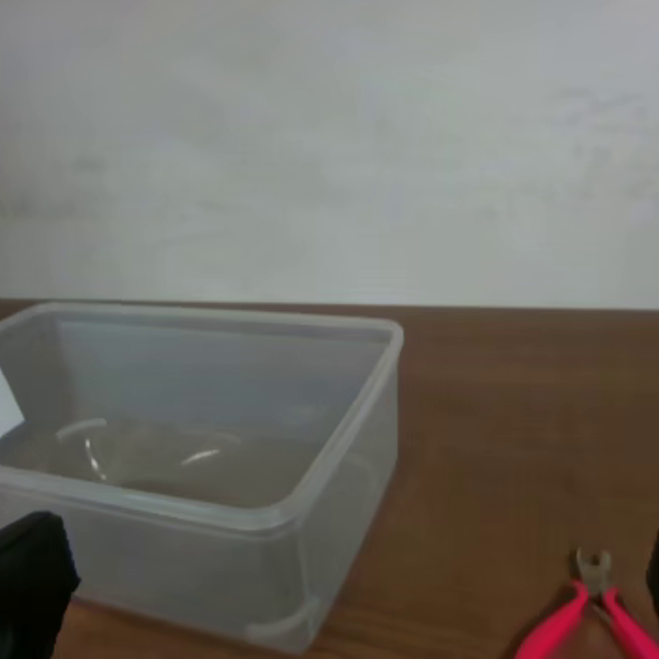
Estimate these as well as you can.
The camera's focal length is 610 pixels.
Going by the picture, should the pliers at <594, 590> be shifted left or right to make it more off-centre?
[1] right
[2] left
[1]
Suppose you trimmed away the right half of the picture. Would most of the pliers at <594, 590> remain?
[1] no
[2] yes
[1]
